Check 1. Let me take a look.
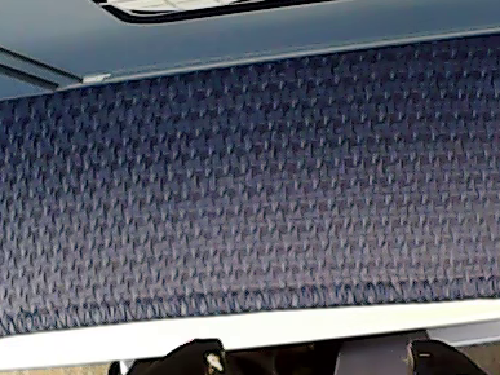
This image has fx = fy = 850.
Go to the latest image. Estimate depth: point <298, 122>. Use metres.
0.303 metres
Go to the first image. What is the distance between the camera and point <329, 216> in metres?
0.306 metres
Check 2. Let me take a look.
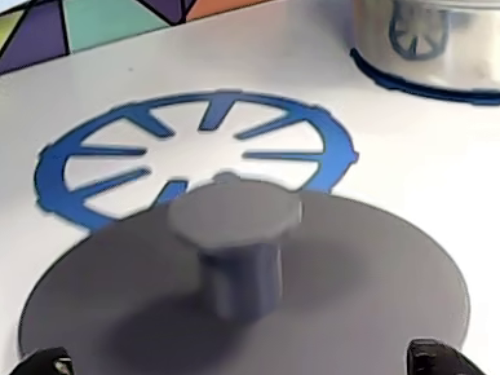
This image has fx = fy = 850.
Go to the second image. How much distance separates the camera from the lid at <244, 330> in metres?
0.172 metres
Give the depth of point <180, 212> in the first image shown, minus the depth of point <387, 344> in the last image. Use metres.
0.146 metres
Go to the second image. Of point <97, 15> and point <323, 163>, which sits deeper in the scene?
point <97, 15>
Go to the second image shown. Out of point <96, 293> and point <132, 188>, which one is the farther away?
point <132, 188>
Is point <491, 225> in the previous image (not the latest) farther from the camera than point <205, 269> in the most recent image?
yep
